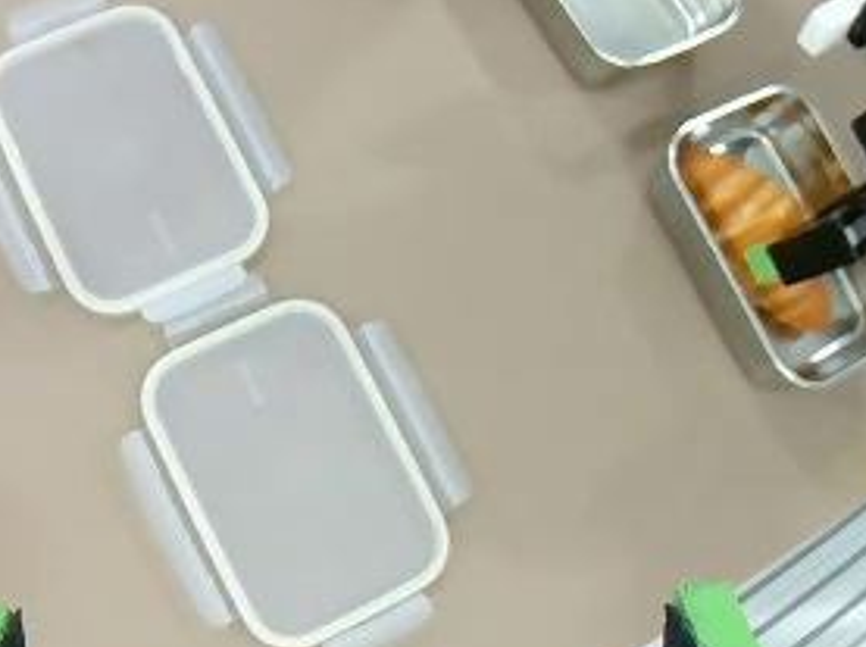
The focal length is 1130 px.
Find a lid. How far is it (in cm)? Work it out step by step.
Location: (307, 504)
Opposite edges: (222, 330), (366, 618)
Size in the image = sqrt((366 - 222)**2 + (618 - 330)**2) = 322 px
Real size ~ 18.8 cm
Depth = focal length * real size / size in the image = 1130 * 18.8 / 322 = 66.0 cm
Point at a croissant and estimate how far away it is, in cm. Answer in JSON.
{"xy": [745, 201], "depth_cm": 70.0}
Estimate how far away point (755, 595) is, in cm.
82.3
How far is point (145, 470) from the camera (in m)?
0.637
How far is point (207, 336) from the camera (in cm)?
66.0
